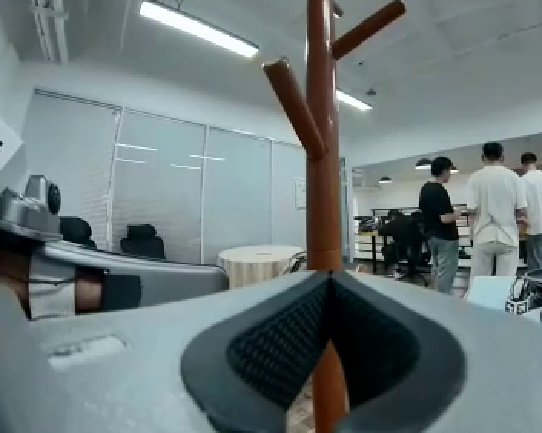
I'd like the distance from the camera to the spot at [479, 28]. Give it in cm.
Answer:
164.4 centimeters.
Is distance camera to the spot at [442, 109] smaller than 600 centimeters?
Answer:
Yes
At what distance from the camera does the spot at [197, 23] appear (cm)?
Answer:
Roughly 163.3 centimeters from the viewpoint.
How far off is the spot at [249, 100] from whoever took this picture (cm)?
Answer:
I'd say 341.7 centimeters.
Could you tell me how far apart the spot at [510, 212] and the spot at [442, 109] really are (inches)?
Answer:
Estimated: 111.5 inches.
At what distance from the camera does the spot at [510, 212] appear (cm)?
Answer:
It's 123.8 centimeters away.
